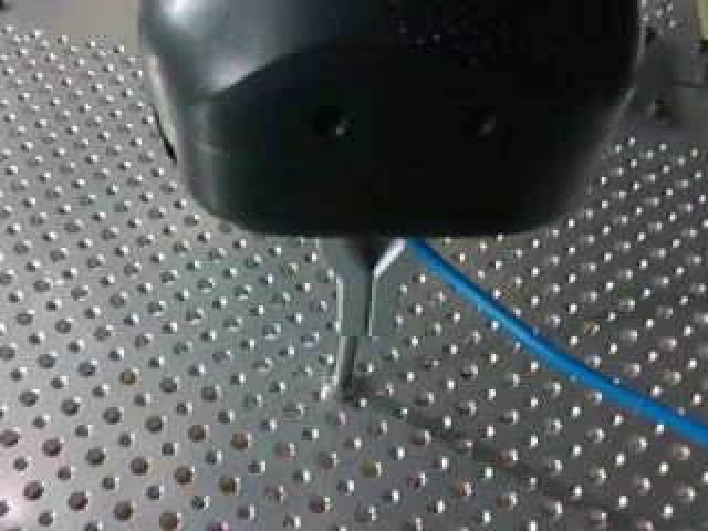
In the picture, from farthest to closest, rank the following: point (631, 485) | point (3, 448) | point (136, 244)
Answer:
point (136, 244), point (631, 485), point (3, 448)

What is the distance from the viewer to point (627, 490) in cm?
30.8

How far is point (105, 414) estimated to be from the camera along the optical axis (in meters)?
0.304

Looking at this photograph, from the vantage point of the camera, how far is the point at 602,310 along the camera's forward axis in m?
0.364

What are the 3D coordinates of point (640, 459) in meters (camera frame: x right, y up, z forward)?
(0.132, -0.090, 0.317)

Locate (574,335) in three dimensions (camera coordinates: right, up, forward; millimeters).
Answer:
(113, -36, 353)

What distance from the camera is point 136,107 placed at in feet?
1.387

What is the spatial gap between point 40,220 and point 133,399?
127 millimetres

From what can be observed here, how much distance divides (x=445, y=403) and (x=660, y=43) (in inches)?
13.46

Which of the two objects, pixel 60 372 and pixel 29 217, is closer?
pixel 60 372

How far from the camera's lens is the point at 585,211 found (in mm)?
406

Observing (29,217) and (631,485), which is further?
(29,217)

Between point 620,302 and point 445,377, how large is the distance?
110 millimetres

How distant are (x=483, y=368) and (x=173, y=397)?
0.151 metres

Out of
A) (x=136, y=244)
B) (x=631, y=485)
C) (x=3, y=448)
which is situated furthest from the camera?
(x=136, y=244)

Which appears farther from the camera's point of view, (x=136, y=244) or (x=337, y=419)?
(x=136, y=244)

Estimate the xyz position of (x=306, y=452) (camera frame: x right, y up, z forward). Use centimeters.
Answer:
(-2.2, -8.5, 30.2)

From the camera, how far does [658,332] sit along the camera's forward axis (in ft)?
1.179

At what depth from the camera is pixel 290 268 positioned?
1.190 feet

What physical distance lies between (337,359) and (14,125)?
25.5cm

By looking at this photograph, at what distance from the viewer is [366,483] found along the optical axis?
0.971 ft

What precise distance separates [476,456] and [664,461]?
0.088 m

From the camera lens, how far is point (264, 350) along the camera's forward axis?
0.330 m
